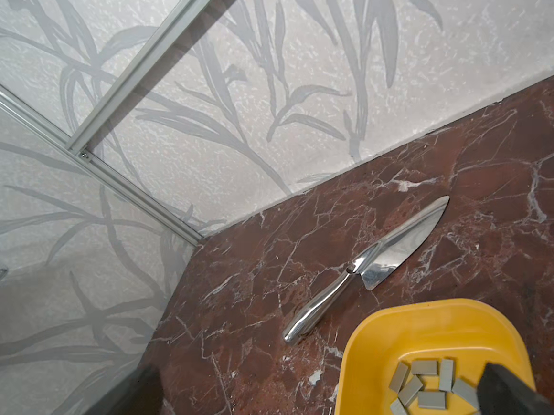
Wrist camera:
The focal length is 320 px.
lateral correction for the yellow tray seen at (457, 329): right
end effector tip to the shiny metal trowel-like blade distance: 358 mm
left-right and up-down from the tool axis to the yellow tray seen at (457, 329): right by 138 mm; down by 160 mm
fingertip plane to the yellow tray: 158 mm
